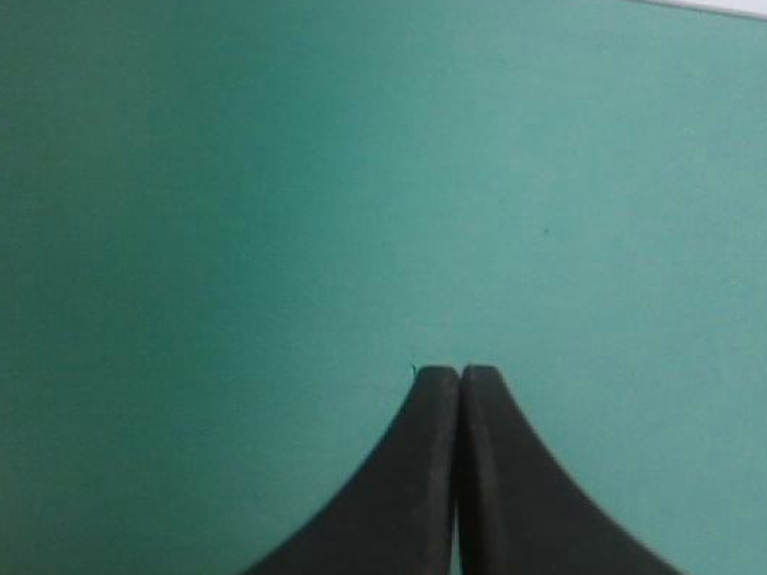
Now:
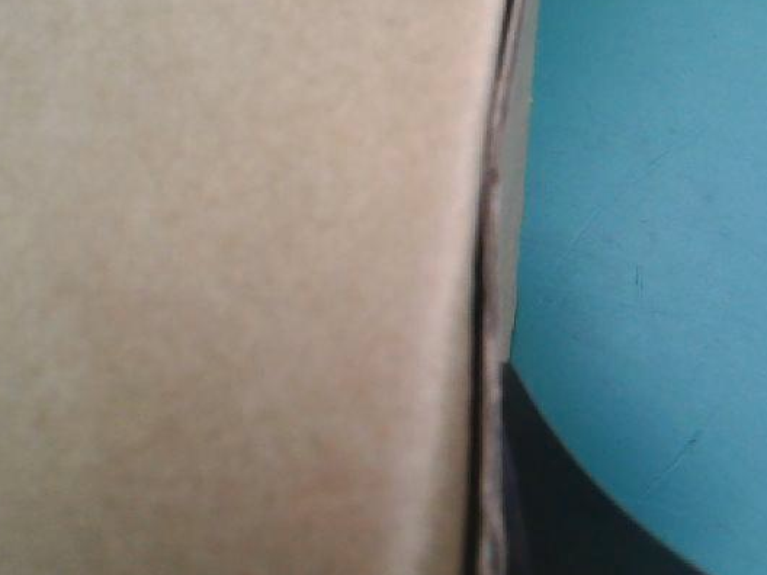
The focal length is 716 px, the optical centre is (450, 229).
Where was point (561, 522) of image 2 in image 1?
on the gripper
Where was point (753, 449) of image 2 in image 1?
out of view
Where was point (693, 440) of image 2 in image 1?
out of view
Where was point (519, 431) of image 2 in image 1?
on the gripper
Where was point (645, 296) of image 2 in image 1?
out of view
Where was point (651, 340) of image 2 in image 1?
out of view
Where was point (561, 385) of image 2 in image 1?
out of view
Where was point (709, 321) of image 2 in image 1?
out of view
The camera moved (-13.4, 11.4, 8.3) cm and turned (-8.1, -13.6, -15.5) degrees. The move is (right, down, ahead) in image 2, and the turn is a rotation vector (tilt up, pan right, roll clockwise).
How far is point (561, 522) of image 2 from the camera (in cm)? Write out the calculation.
In image 1: it moves with the camera, so can't triangulate
Depth ≈ 7.5 cm
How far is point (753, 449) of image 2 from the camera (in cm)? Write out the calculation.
In image 1: out of view, so can't triangulate
Depth ≈ 22.7 cm
